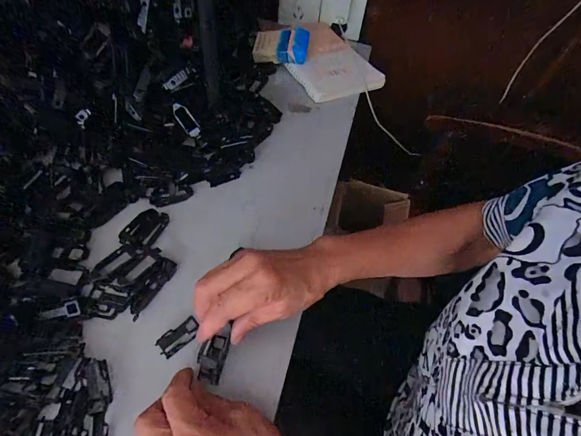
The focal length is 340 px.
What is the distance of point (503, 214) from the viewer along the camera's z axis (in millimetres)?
326

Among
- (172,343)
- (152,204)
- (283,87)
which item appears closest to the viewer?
(172,343)

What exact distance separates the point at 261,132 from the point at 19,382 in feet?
1.236

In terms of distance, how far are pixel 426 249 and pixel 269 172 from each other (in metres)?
0.223

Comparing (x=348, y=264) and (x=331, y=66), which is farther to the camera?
(x=331, y=66)

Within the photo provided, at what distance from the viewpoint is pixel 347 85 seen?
22.81 inches

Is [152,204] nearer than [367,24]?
Yes

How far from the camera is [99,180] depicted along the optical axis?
407 millimetres

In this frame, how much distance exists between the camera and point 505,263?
23.0 centimetres

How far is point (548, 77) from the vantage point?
0.658m

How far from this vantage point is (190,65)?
424 millimetres

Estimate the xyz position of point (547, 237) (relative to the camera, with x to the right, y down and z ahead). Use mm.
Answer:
(166, 12, 216)

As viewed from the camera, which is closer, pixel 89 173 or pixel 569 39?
pixel 89 173

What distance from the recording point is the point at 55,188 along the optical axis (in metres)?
0.391

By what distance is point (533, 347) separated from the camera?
188 mm

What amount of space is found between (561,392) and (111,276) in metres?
0.366

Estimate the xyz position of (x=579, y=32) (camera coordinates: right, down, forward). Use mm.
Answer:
(514, -331, 597)

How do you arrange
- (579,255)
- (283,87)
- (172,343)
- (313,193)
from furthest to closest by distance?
(283,87) → (313,193) → (172,343) → (579,255)

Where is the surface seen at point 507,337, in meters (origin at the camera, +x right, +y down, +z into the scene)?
(0.132, 0.072, 0.204)

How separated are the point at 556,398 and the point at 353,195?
0.511m

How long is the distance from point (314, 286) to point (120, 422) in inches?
7.78

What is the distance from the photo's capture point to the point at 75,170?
0.407 meters
